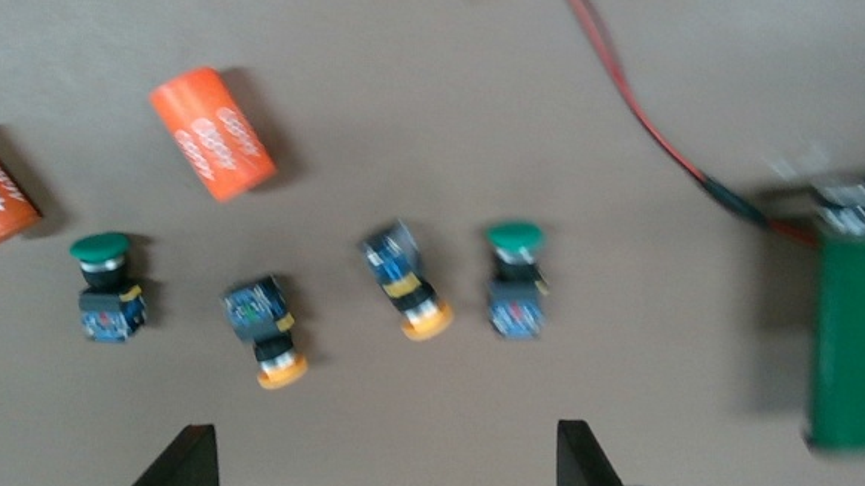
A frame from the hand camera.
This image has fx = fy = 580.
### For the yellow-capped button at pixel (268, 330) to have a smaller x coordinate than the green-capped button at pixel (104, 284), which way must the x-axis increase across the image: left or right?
left

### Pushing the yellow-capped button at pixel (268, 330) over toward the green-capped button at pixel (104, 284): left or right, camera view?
left

